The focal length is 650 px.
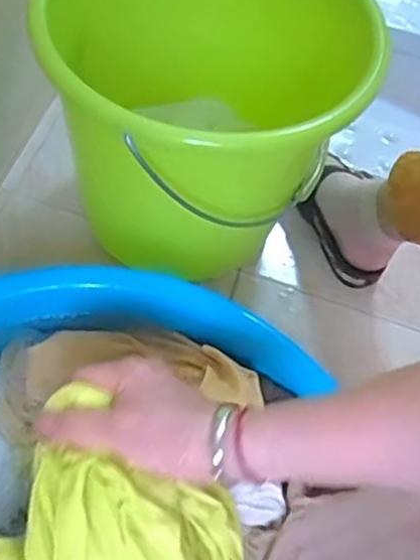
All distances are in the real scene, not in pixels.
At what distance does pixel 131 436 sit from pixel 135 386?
0.112 feet

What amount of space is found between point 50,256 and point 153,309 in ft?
0.85

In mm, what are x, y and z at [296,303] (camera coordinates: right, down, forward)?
(101, 26, 794)

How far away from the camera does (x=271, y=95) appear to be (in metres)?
0.80

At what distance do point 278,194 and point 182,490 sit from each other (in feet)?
0.94

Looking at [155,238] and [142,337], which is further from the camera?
[155,238]

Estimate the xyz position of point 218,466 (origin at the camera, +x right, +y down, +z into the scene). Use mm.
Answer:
(3, 106, 392)

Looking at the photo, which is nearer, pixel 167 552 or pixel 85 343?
pixel 167 552

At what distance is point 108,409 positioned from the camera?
0.41m

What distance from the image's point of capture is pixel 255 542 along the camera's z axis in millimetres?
476

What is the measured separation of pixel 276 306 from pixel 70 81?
40.2 cm

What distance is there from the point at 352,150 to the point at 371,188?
179 millimetres

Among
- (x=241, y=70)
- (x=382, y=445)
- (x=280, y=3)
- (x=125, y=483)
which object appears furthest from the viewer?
(x=241, y=70)

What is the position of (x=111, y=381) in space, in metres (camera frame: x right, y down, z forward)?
(-0.065, 0.065, 0.428)

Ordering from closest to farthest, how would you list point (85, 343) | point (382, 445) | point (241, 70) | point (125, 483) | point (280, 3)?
point (382, 445), point (125, 483), point (85, 343), point (280, 3), point (241, 70)

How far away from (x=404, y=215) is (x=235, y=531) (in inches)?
12.63

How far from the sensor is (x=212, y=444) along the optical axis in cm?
39.5

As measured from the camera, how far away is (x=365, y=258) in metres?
0.77

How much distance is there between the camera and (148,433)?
0.40 m

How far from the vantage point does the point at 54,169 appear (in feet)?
2.68

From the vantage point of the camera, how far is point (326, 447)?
0.37 metres

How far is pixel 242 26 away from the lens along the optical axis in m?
0.72

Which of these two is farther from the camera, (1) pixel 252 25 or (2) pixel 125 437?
(1) pixel 252 25
